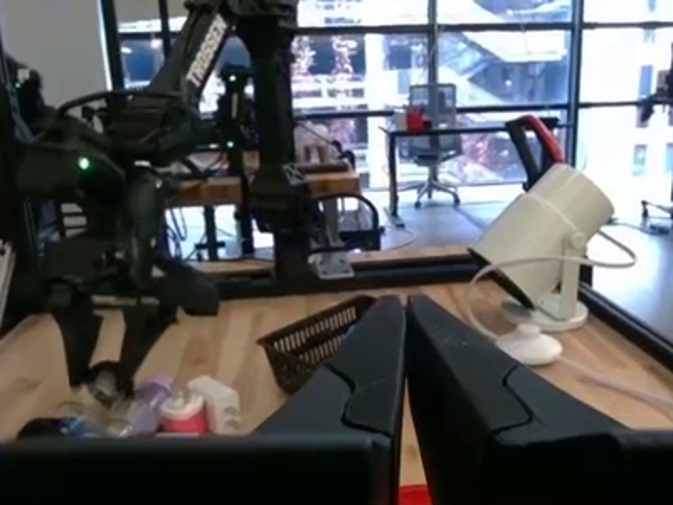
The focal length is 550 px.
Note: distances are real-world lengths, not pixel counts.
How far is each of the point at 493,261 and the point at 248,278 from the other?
1.162 feet

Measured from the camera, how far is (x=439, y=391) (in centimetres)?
7.8

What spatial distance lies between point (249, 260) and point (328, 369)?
87.3 centimetres

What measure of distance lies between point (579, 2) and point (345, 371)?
5.092 m

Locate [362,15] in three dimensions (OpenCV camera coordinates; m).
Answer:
(0.211, -1.880, 4.281)

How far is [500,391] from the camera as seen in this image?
0.219 ft

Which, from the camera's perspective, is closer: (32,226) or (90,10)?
(32,226)

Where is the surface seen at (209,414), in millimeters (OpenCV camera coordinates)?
(-105, 135, 468)

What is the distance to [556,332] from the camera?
0.620 meters

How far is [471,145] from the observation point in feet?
14.838

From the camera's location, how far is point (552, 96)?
4.488 m

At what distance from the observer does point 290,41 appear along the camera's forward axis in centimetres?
69.4

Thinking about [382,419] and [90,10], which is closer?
[382,419]

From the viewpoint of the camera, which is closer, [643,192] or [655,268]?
[655,268]

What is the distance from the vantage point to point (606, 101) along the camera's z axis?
14.673 ft

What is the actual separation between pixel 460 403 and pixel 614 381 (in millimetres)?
518

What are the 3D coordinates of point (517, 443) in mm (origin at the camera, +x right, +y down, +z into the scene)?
(18, 19, 54)

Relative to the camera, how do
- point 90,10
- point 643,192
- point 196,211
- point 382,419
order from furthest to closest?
point 643,192, point 90,10, point 196,211, point 382,419

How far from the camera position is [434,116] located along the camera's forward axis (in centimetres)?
440.8

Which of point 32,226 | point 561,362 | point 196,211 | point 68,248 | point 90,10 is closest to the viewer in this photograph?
point 68,248

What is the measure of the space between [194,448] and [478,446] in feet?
0.125

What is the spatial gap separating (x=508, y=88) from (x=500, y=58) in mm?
257

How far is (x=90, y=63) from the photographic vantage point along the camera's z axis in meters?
3.113
